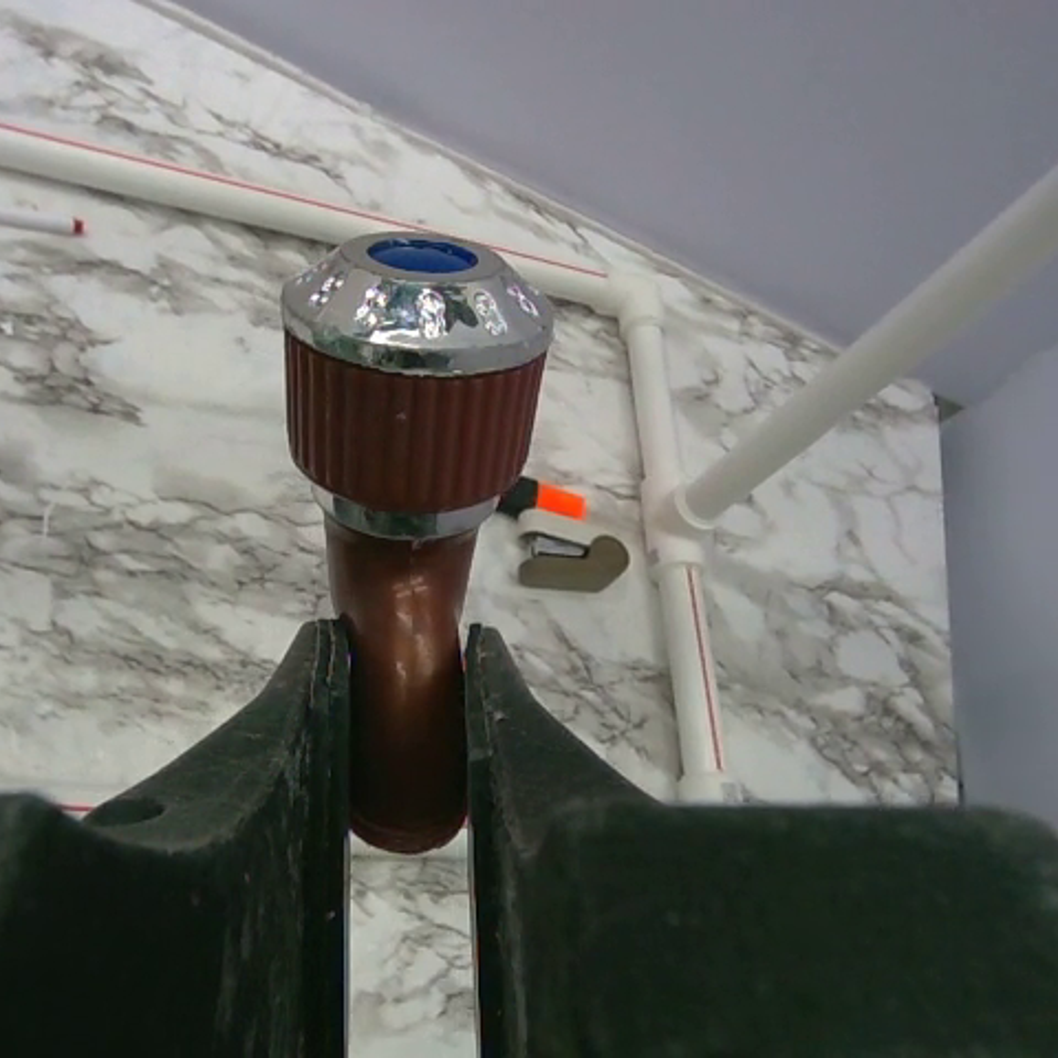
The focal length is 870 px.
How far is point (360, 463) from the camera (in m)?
0.115
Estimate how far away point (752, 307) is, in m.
0.704
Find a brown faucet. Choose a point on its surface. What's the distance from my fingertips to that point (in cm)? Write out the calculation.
Where the fingertips would meet: at (413, 649), depth: about 14.9 cm
Brown faucet: at (419, 336), depth: about 10.5 cm
Forward = object depth - fingertip depth = 10.5 - 14.9 = -4.4 cm
Right of the fingertips: about 0.2 cm
Down from the fingertips: about -4.4 cm
Straight-line distance = sqrt(forward^2 + right^2 + down^2) = sqrt((-4.4)^2 + 0.2^2 + (-4.4)^2) = 6.2 cm
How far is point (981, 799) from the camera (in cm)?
58.5
